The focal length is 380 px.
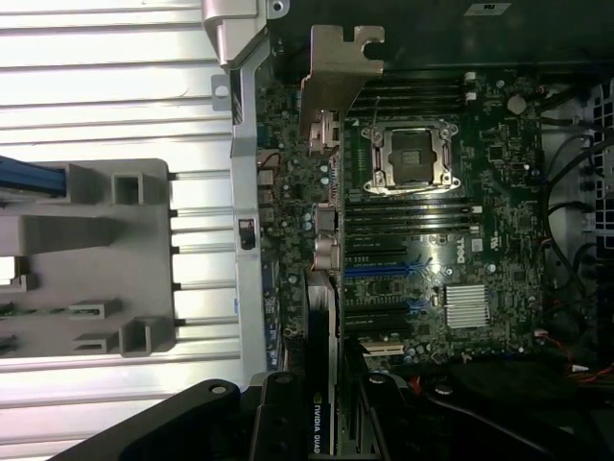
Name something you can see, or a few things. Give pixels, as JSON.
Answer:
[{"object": "gpu", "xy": [321, 318]}]

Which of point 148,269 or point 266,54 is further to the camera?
point 148,269

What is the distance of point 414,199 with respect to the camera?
0.394m

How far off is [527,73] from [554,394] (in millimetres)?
316

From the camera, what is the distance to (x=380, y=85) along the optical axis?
15.28 inches

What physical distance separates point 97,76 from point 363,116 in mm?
287

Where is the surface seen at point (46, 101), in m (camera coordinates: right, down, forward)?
(-0.279, -0.144, 0.401)

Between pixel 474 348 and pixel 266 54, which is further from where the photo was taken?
pixel 474 348

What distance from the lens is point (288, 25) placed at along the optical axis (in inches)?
11.10

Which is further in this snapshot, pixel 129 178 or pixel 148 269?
pixel 148 269

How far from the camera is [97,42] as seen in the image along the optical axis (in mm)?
400

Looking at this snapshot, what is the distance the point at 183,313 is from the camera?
413 mm

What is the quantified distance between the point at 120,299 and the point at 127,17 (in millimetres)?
301

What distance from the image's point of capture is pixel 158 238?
40.5 centimetres

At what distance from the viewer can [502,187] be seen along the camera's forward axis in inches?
15.67

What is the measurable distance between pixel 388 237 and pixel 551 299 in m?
0.191

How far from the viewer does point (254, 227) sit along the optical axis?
0.243 meters

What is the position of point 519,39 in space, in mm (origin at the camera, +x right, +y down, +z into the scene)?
(193, -176, 338)
